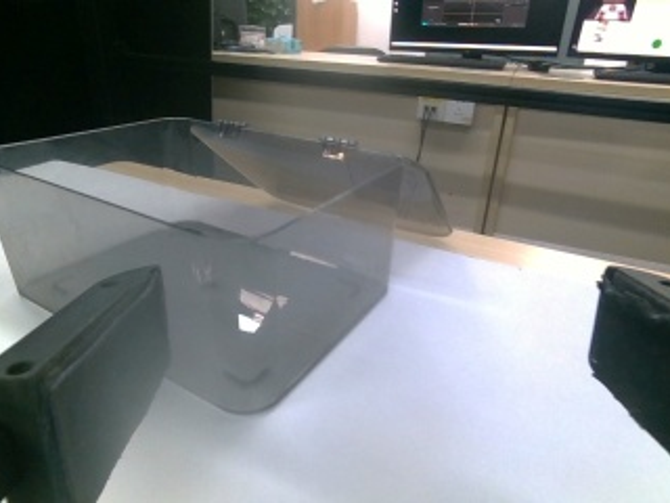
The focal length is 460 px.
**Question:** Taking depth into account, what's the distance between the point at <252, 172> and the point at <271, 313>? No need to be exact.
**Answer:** 210 millimetres

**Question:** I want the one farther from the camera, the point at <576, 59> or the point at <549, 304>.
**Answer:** the point at <576, 59>

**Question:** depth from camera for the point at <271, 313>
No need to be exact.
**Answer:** 205 millimetres

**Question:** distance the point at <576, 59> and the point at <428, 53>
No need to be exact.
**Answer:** 508 millimetres

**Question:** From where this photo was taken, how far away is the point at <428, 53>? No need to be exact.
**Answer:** 1694 millimetres

